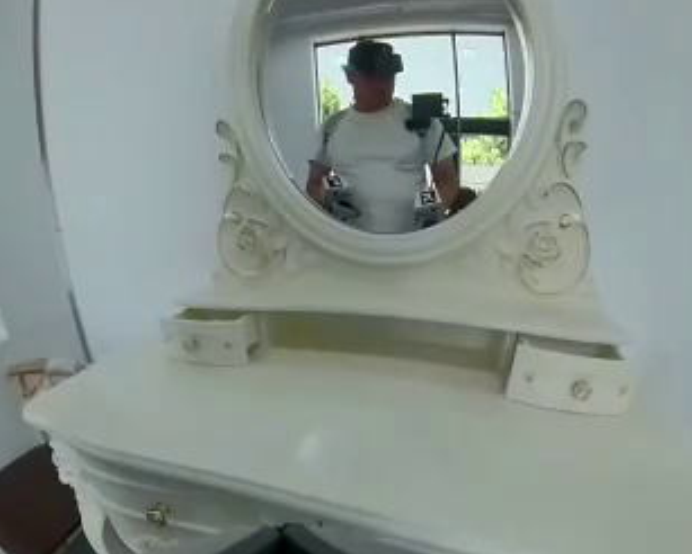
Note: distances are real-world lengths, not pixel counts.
> How distant is the spot at pixel (217, 152) from the spot at pixel (48, 161)? Use a full sentence.
The direct distance between the spot at pixel (48, 161) and the spot at pixel (217, 152) works out to 69.6 centimeters.
> Need depth of the spot at pixel (350, 381) from the camera. Use a full sentence.
Measured from the camera, the spot at pixel (350, 381) is 48.2 centimeters away.
> The small round knob at (158, 516) is how far from the spot at pixel (350, 381)? Use a full sentence.
The distance from the spot at pixel (350, 381) to the small round knob at (158, 516) is 33.0 centimeters.
> Give the depth of the spot at pixel (48, 161) relative to the camera. Use a full sentence.
The spot at pixel (48, 161) appears at a camera distance of 86.3 centimeters.
> The spot at pixel (368, 494) closer than 50 centimeters to the lens? Reply YES or NO.
YES
> is the spot at pixel (217, 152) closer than 40 centimeters to the camera
Reply YES or NO.
NO
> Of the two, the spot at pixel (424, 489) and the spot at pixel (233, 230), which one is farther back? Use a full sentence.
Checking the spot at pixel (424, 489) against the spot at pixel (233, 230), the farther from the camera turns out to be the spot at pixel (233, 230).
> How far does the small round knob at (158, 516) lie from the point of view of this shot? Use a full sentence.
The camera sees the small round knob at (158, 516) at a depth of 31.9 centimeters.
